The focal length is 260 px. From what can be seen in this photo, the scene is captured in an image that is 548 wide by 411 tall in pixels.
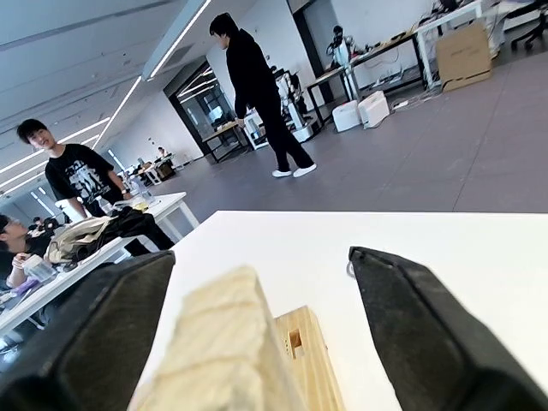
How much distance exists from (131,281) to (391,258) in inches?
2.94

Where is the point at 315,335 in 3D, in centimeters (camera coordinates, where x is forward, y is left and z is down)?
(30.3, -5.2, 12.7)

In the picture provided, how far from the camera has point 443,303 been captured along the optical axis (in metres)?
0.058

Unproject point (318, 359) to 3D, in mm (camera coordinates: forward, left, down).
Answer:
(277, -51, 141)

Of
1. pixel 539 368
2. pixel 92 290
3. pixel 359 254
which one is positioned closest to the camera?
pixel 92 290

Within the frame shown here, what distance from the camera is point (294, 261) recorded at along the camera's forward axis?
449 mm

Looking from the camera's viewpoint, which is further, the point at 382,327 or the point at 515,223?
the point at 515,223

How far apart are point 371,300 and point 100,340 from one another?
76 mm

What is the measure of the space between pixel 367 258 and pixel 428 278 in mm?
23

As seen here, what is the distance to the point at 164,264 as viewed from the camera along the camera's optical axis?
0.092m

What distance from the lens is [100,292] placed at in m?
0.064

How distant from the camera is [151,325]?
0.079 m

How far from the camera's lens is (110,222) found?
132.6 centimetres

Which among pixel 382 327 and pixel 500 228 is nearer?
pixel 382 327

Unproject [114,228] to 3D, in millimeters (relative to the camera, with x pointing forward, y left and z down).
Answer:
(1289, 771, 8)

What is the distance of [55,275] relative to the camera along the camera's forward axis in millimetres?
1188

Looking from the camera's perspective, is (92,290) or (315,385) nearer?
(92,290)

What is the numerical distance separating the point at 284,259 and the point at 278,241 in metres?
0.068

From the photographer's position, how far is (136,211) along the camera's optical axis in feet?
4.359

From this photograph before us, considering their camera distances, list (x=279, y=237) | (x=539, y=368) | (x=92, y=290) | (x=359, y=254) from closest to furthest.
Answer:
1. (x=92, y=290)
2. (x=359, y=254)
3. (x=539, y=368)
4. (x=279, y=237)

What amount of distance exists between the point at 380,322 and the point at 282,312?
297mm

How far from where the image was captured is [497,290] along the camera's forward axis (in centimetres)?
24.8

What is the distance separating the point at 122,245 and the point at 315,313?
120.3cm
